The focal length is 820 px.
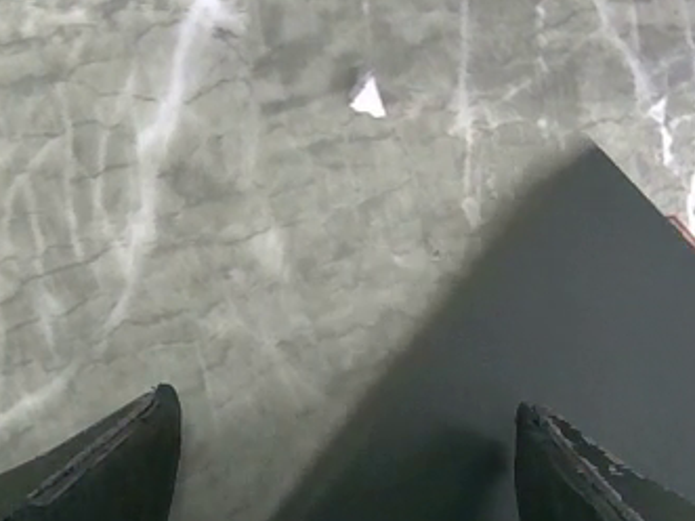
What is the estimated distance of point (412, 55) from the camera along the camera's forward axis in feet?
0.671

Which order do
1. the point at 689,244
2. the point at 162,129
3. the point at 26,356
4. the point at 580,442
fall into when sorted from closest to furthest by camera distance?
the point at 580,442 < the point at 26,356 < the point at 162,129 < the point at 689,244

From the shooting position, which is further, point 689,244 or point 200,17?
point 689,244

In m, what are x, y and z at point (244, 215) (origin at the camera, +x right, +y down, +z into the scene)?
(-0.021, -0.009, 0.173)

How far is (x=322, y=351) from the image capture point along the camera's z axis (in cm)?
17.1

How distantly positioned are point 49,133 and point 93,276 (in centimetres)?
2.9

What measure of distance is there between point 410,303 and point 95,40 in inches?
3.35

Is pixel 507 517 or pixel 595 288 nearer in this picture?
pixel 507 517

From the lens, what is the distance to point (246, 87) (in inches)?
7.16

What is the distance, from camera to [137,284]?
6.25 inches

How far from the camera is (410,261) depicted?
7.36 inches

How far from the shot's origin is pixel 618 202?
0.209 metres

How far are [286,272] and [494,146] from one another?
0.224 ft

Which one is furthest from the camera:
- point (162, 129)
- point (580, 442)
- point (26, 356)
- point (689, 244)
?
point (689, 244)

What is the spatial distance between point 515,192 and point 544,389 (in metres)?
0.058

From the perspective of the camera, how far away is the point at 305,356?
0.169m

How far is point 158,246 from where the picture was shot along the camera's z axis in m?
0.163

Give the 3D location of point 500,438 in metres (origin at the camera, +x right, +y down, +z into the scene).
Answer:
(0.031, 0.036, 0.161)

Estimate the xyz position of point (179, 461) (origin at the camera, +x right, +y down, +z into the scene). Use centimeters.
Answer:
(-3.1, 3.7, 15.1)

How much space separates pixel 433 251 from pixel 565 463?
87mm

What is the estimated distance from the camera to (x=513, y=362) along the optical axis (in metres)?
0.168

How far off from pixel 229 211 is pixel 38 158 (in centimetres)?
3.8

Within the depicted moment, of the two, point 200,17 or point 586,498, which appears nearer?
point 586,498
